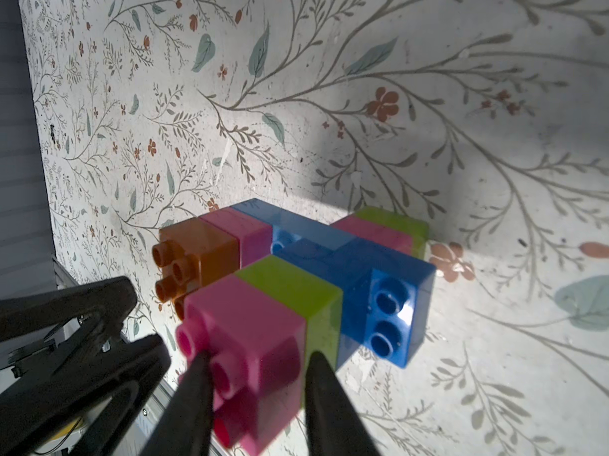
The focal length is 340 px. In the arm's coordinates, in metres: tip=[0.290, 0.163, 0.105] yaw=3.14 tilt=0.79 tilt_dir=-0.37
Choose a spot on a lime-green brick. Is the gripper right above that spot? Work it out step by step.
Lime-green brick: pixel (293, 287)
Spot straight below the gripper: (267, 369)
Error right in the picture ≈ -0.004 m
Error up in the picture ≈ 0.016 m
Picture right, in the arm's axes = (cos(yaw), sin(yaw)) = (cos(3.14), sin(3.14)) = (-1.000, 0.002)
Picture up, in the arm's axes = (-sin(yaw), cos(yaw)) = (-0.002, -1.000)
Move = error right · picture right + error up · picture up = -0.004 · (-1.000, 0.002) + 0.016 · (-0.002, -1.000) = (0.004, -0.016) m
New position = tip + move = (0.290, 0.163) + (0.004, -0.016) = (0.294, 0.147) m
Distance to move = √(0.004² + (-0.016)²) = 0.016 m
Lined up (within 0.02 m)? 0.016 < 0.02, so yes
